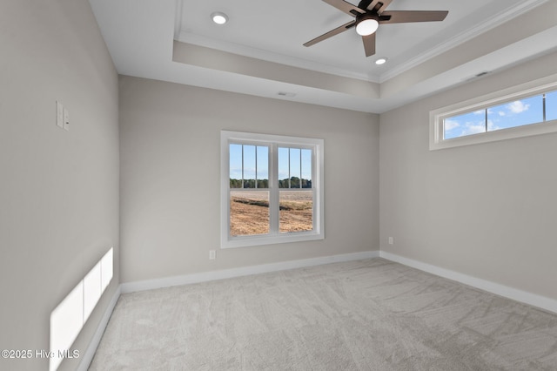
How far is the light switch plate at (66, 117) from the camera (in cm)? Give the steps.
Opposite edges: (66, 108), (66, 130)
Physical span ≈ 12.3 cm
Span in the image = 130 - 108 = 22 px
Focal length ≈ 260 px
Depth = focal length × physical span / span in the image = 260 × 12.3 / 22 = 145.4 cm
